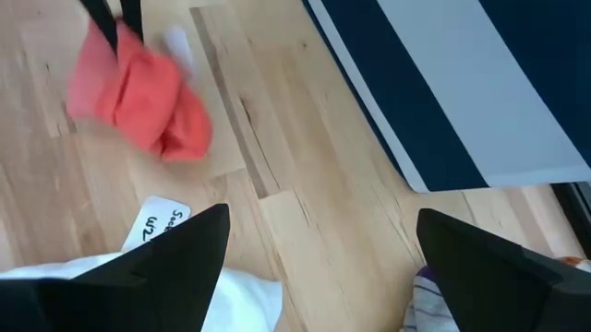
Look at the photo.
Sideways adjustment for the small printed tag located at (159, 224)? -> 0.118 meters to the left.
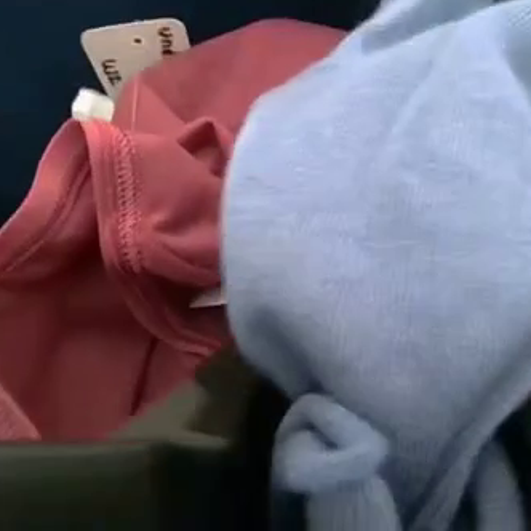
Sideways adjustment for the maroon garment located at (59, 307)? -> 0.076 meters to the left.
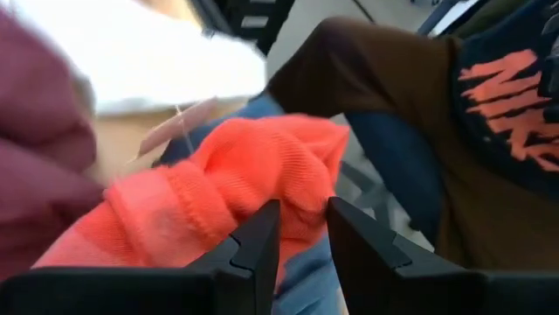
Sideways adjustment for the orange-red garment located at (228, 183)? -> 0.027 meters to the left.
